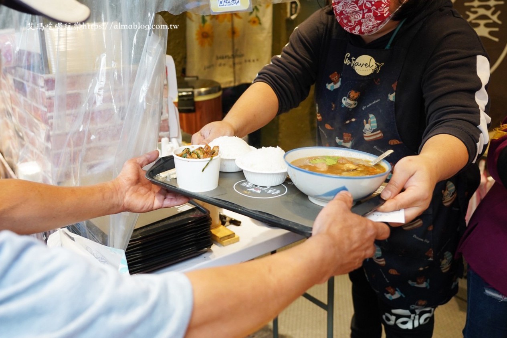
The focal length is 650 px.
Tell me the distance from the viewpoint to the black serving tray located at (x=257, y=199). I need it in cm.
Approximately 122.7 cm.
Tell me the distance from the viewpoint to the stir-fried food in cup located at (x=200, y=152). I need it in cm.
Approximately 129.4 cm.
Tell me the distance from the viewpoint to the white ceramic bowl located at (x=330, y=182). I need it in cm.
Approximately 114.3 cm.
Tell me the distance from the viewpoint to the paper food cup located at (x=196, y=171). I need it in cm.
Approximately 124.6 cm.
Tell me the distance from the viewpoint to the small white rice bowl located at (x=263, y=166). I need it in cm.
Approximately 127.7 cm.
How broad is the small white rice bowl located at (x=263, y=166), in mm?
Approximately 101 mm.
